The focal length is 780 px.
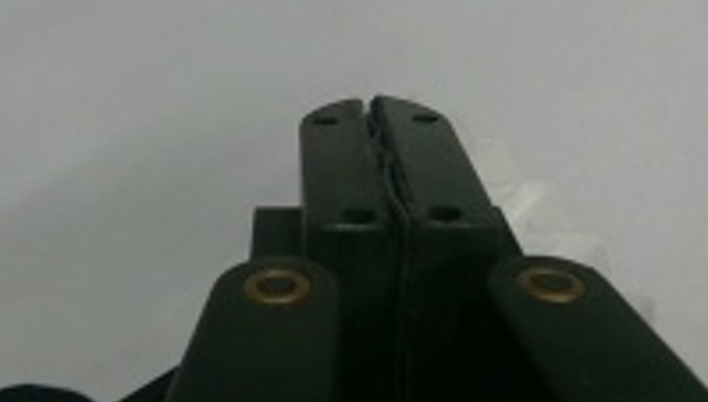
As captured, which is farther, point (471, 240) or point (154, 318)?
point (154, 318)

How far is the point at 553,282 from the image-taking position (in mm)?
83

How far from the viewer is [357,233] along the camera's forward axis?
0.288 ft

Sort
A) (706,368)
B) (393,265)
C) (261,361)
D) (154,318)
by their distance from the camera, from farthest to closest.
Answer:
(706,368)
(154,318)
(393,265)
(261,361)

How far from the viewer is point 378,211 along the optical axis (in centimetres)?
9.2

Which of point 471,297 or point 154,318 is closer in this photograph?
point 471,297

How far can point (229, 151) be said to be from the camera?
18.0 cm

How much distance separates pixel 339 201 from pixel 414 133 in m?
0.025

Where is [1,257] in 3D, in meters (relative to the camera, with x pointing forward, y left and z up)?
(0.166, 0.078, -0.013)

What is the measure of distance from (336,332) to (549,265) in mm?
27

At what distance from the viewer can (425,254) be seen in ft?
0.287

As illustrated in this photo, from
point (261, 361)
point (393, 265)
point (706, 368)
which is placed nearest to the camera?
point (261, 361)

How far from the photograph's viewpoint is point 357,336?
8.9cm

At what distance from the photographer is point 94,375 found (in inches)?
6.49

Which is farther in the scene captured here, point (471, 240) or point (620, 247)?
point (620, 247)

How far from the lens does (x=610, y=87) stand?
0.658 ft

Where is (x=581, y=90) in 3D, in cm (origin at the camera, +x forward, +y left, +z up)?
(19.9, -5.7, 2.8)

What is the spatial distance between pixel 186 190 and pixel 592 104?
0.104 metres

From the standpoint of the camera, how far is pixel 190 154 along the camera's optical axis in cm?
17.8

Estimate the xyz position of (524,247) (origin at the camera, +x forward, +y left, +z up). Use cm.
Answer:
(18.5, -4.0, -1.1)

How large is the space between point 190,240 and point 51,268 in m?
0.031
